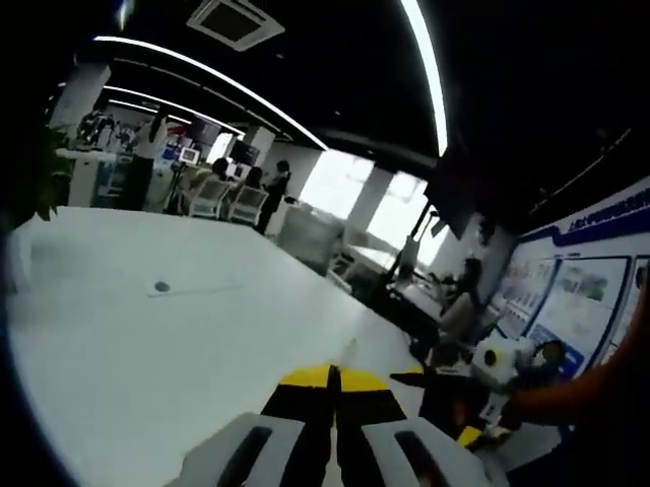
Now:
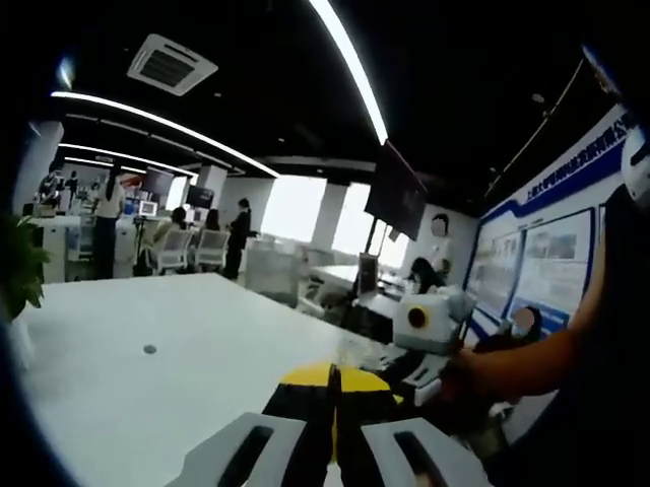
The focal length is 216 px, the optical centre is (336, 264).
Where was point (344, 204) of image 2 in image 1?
[388, 190]
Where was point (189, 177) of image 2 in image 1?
[235, 134]
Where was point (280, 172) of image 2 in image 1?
[329, 146]
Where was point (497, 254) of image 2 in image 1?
[528, 275]
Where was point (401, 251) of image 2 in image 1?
[435, 248]
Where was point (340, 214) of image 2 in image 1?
[382, 199]
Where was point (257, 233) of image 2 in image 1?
[295, 200]
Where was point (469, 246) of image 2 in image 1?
[501, 260]
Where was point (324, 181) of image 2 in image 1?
[371, 163]
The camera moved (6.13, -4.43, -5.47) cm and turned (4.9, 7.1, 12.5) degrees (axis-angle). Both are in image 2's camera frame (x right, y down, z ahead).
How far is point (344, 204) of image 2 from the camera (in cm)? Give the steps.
In image 1: (388, 190)
Lens distortion: small
With the camera's turn undone = (388, 190) rotated by (-4.9, -7.1, -12.5) degrees = (345, 205)
Disparity in x = 345 − 344 = 1 px, too small to triangulate
Depth ≈ 515.1 cm
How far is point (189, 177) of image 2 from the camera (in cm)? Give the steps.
In image 1: (235, 134)
Lens distortion: too large to triangulate
Depth ≈ 517.1 cm
